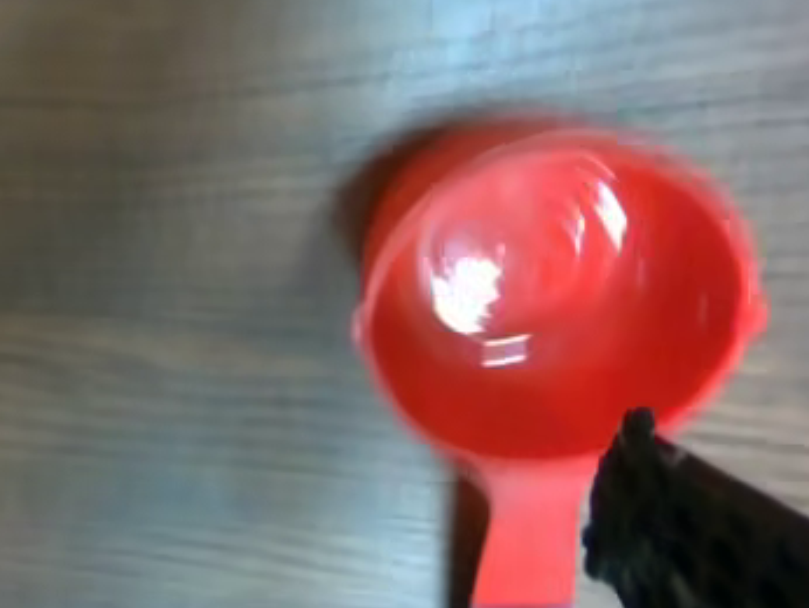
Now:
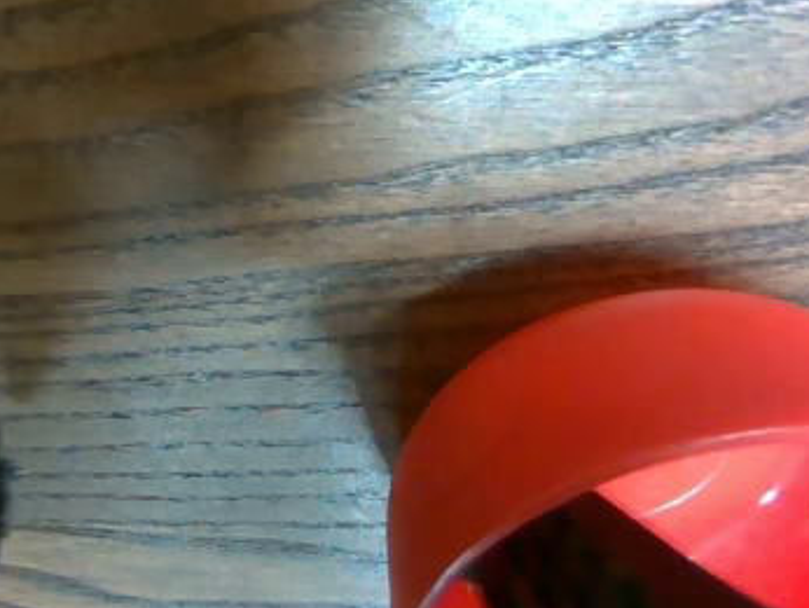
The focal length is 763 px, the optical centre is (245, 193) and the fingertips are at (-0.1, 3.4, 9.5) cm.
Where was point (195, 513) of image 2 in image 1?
[226, 301]
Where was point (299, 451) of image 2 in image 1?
[298, 249]
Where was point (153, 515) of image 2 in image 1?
[197, 304]
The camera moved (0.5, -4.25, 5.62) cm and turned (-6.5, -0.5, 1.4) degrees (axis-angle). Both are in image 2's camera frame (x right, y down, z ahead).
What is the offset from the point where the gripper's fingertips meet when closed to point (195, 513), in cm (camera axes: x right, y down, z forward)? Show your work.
In image 1: (226, 301)
Lens distortion: small
Without the rotation = (226, 301) rotated by (6.5, 0.5, -1.4) degrees = (234, 214)
Shift in y = 214 - 513 = -299 px
Pixels from centre = 214 - 193 = 21 px
Depth = (focal length * move down - pixels from centre * move ahead) / shift = (763 * (-4.25) - 21 * 5.62) / (-299) = (-3242.75 - 118.02) / (-299) = -3360.77 / (-299) = 11.2 cm
Right of the camera = (x - centre x) * depth / focal length = (195 - 245) * 11.2 / 763 = -0.7 cm
Down from the camera = (y - centre y) * depth / focal length = (513 - 193) * 11.2 / 763 = 4.7 cm
From the fingertips = (right, down, depth) - fingertips = (-0.7, 4.7, 11.2) - (-0.1, 3.4, 9.5) = (-0.6, 1.3, 1.7) cm
Between the fingers? no
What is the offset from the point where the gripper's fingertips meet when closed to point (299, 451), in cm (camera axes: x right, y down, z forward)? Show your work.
In image 1: (298, 249)
Lens distortion: small
Without the rotation = (298, 249) rotated by (6.5, 0.5, -1.4) degrees = (305, 161)
Shift in y = 161 - 451 = -290 px
Pixels from centre = 161 - 193 = -32 px
Depth = (focal length * move down - pixels from centre * move ahead) / shift = (763 * (-4.25) - (-32) * 5.62) / (-290) = (-3242.75 - (-179.84)) / (-290) = -3062.91 / (-290) = 10.6 cm
Right of the camera = (x - centre x) * depth / focal length = (299 - 245) * 10.6 / 763 = 0.8 cm
Down from the camera = (y - centre y) * depth / focal length = (451 - 193) * 10.6 / 763 = 3.6 cm
From the fingertips = (right, down, depth) - fingertips = (0.8, 3.6, 10.6) - (-0.1, 3.4, 9.5) = (0.9, 0.2, 1.1) cm
Between the fingers? maybe
